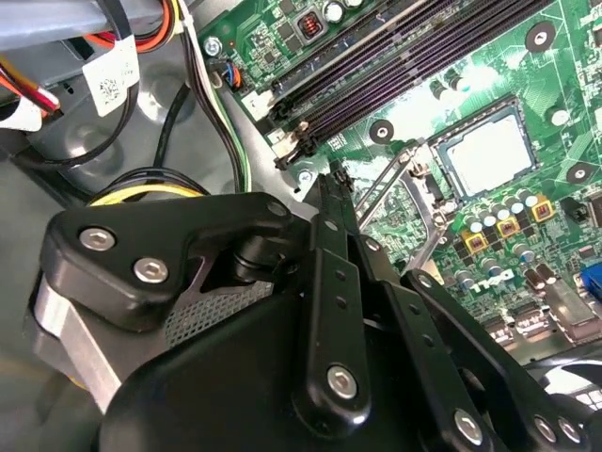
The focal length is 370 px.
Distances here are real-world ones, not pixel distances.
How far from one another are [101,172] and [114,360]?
167 mm

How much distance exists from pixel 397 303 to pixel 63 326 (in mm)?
74

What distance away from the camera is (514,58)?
6.36 inches

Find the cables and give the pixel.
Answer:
(217, 104)

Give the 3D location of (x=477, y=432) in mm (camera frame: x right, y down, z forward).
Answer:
(32, 37, 66)

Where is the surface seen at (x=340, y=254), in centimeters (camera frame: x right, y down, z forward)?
(1.2, 0.9, 10.8)

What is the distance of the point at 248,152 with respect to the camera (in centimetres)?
19.4

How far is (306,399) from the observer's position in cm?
6.0

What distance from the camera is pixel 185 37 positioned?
14.6 cm

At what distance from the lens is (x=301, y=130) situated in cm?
16.8

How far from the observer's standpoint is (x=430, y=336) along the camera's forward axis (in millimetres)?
87

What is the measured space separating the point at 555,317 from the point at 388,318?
7.24 inches

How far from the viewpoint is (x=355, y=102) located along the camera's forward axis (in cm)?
16.8

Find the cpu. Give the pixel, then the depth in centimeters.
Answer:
(489,150), 17.7 centimeters

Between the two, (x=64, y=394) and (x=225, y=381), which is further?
(x=64, y=394)

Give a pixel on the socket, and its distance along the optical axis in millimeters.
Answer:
(471,115), 174 millimeters

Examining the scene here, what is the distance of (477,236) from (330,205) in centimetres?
10.6

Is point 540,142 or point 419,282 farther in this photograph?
point 540,142

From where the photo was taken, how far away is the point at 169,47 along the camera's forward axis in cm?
16.9

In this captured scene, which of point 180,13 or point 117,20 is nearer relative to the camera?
point 117,20
